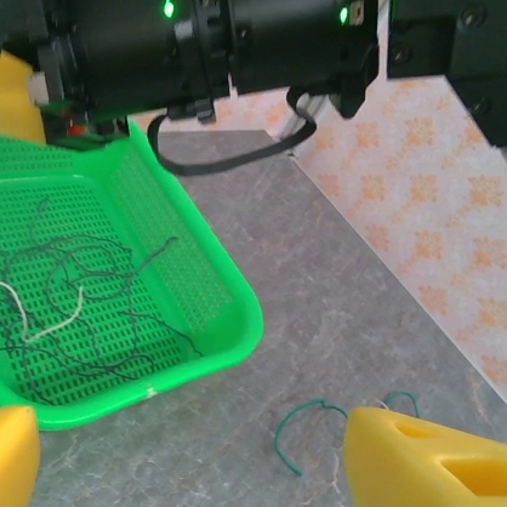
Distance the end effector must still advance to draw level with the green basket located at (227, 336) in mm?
Around 318 mm to go.
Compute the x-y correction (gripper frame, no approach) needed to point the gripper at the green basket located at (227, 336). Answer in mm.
To center the green basket located at (227, 336) on the tool axis, the gripper moves 36 mm to the right and 207 mm down.
